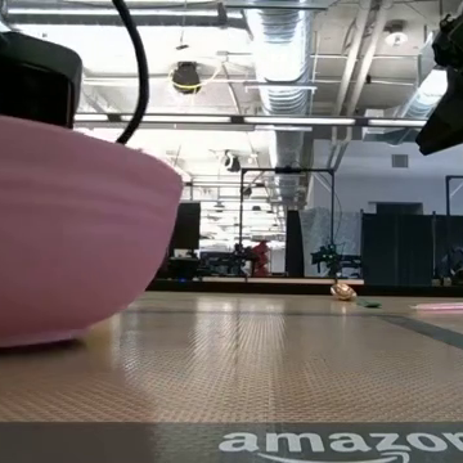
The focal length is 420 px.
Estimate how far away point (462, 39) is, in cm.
36.8
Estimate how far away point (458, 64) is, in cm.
47.4
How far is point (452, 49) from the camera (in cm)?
39.3
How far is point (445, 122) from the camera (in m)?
0.43
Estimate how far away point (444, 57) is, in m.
0.47
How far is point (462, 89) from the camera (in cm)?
42.1
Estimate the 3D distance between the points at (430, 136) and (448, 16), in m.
0.12
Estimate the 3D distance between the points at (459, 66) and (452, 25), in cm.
6.1
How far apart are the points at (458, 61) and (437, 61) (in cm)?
2.9
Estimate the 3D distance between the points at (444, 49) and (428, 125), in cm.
9.3
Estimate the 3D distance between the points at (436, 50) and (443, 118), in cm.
9.6
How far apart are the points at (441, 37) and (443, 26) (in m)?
0.01
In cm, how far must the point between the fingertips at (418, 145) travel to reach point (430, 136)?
2.4
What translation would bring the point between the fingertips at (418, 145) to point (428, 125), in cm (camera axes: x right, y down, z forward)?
0.4, -1.7, -2.2
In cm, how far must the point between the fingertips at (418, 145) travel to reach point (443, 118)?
4.1
